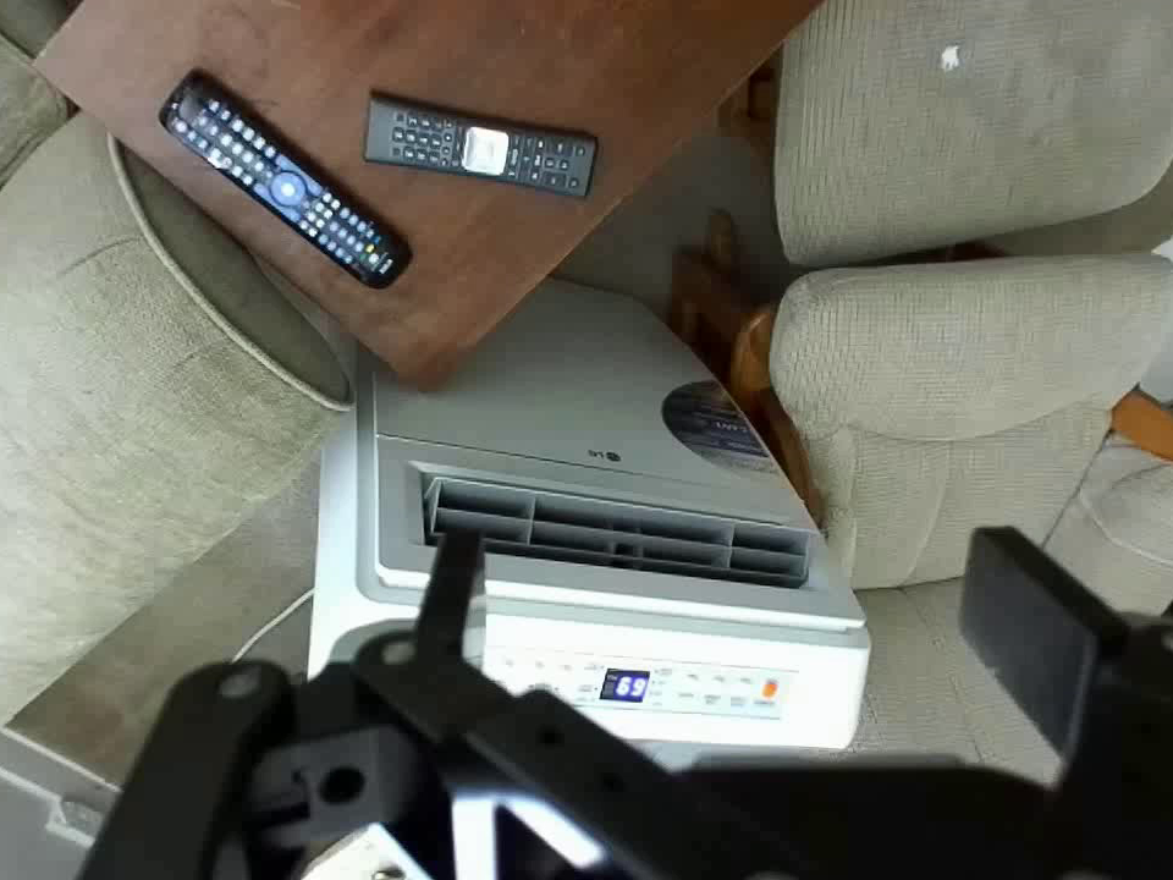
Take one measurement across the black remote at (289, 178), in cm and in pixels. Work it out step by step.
Physical size ≈ 5.0 cm
Edges: (266, 208), (305, 159)
Apparent size = sqrt((305 - 266)^2 + (208 - 159)^2) = 63 px
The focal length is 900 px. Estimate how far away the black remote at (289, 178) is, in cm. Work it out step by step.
Distance = focal length * physical size / apparent size = 900 * 5.0 / 63 = 71.4 cm
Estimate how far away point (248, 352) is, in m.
0.67
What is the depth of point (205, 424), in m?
0.68
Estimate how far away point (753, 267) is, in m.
1.47
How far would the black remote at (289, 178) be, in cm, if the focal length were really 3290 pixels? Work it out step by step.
Distance = focal length * physical size / apparent size = 3290 * 5.0 / 63 = 261.1 cm
